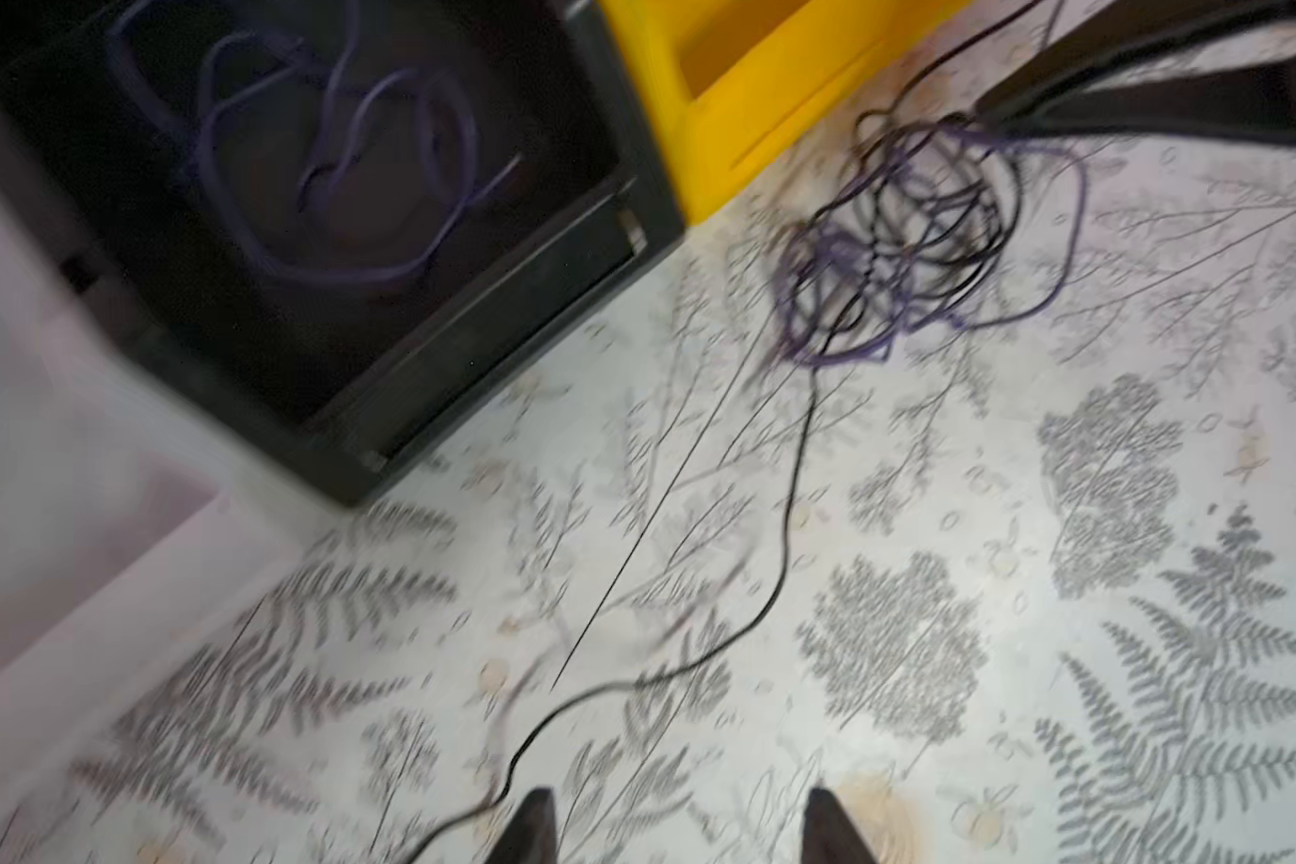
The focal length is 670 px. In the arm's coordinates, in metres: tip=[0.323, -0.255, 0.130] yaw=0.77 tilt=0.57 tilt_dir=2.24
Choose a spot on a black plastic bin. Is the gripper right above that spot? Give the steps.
Black plastic bin: pixel (479, 353)
Going straight down, the gripper lands at: (665, 640)
Error right in the image ≈ -0.051 m
Error up in the image ≈ 0.077 m
Image right, in the arm's axes = (cos(yaw), sin(yaw)) = (cos(0.77), sin(0.77)) = (0.718, 0.696)
Image up, in the arm's axes = (-sin(yaw), cos(yaw)) = (-0.696, 0.718)
Move = error right × image right + error up × image up = -0.051 × (0.718, 0.696) + 0.077 × (-0.696, 0.718) = (-0.090, 0.020) m
Target = tip + move = (0.323, -0.255) + (-0.090, 0.020) = (0.233, -0.235) m
Distance to move = √((-0.090)² + 0.020²) = 0.092 m
Lined up (within 0.02 m)? 0.092 ≥ 0.02, so no
